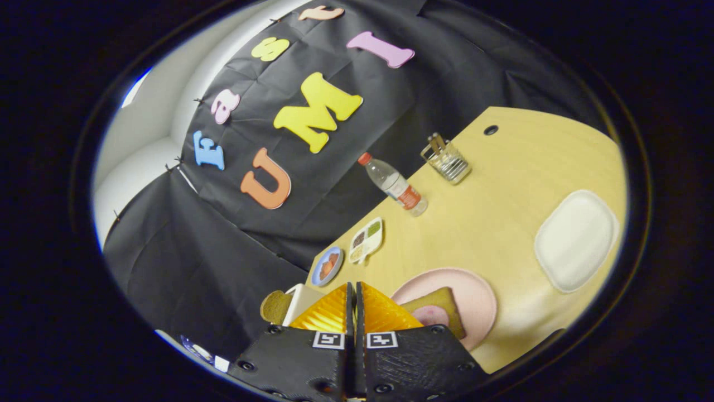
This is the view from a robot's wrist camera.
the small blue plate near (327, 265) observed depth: 67.7 cm
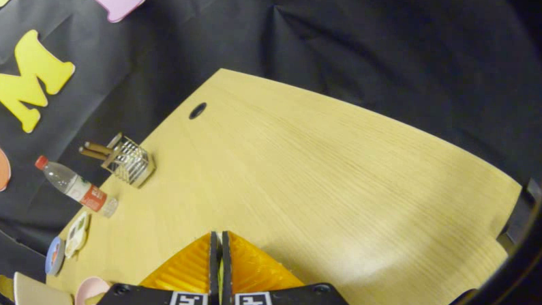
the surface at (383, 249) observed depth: 14.2 cm
